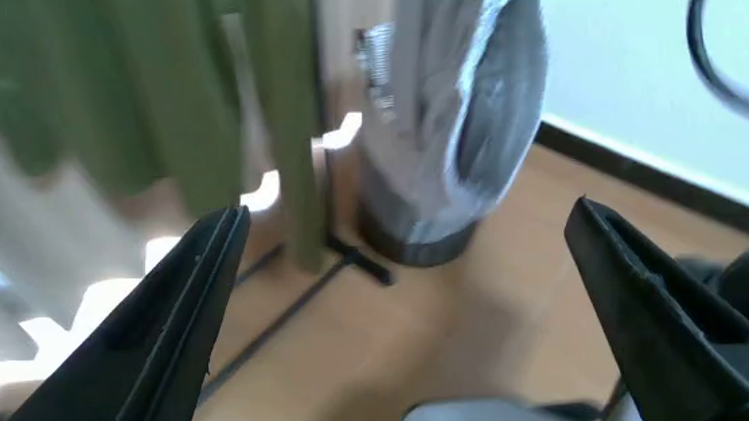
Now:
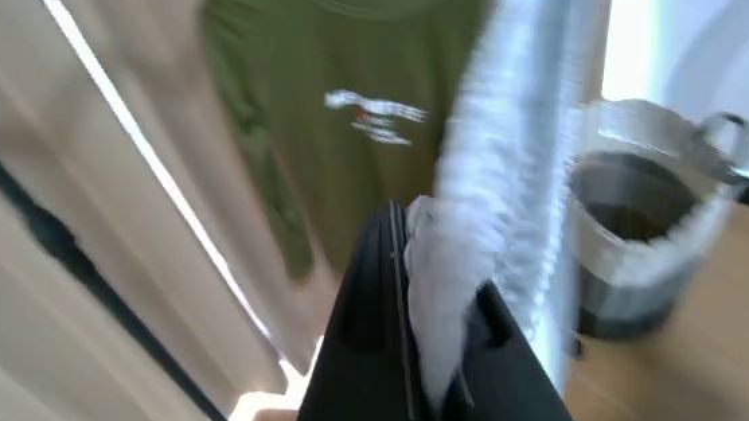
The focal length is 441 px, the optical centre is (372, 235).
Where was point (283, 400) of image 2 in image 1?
[32, 367]
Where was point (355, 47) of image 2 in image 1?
out of view
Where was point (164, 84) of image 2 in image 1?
out of view
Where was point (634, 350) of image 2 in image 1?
[437, 274]
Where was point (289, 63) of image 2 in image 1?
out of view
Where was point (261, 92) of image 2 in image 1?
out of view
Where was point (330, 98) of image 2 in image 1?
out of view
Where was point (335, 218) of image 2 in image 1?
[66, 108]
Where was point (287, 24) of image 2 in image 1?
out of view
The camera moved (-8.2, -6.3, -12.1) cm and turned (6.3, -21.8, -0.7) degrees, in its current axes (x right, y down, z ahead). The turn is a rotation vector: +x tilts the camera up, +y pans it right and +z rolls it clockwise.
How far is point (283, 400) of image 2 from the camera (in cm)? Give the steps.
Same point in image 1: (32, 367)
Lens distortion: small
Corrected for the turn = (32, 367) rotated by (-6.3, 21.8, 0.7) degrees = (239, 390)
Shift in x = 239 - 283 = -44 px
Pixels from centre = 239 - 372 = -133 px
Depth = (focal length * move right - pixels from centre * move ahead) / shift = (441 * (-8.2) - (-133) * (-12.1)) / (-44) = (-3616.2 - 1609.3) / (-44) = -5225.5 / (-44) = 118.8 cm
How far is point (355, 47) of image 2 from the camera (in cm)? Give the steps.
Same point in image 1: out of view, so can't triangulate
Estimated depth ≈ 54.8 cm
